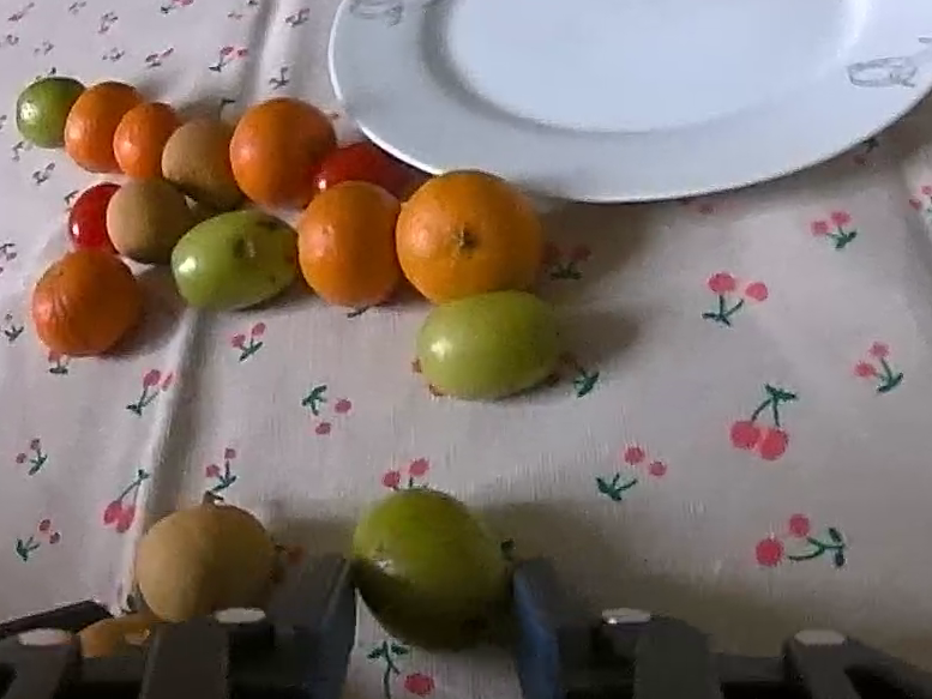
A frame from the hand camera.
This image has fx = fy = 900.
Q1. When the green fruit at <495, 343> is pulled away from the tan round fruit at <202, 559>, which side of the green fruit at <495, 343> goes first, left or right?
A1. Right

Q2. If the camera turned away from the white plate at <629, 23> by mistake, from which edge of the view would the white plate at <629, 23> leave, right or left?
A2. Right

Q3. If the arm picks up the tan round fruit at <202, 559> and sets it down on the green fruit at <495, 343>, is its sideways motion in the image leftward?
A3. No

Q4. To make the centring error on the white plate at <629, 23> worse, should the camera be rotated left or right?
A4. Left

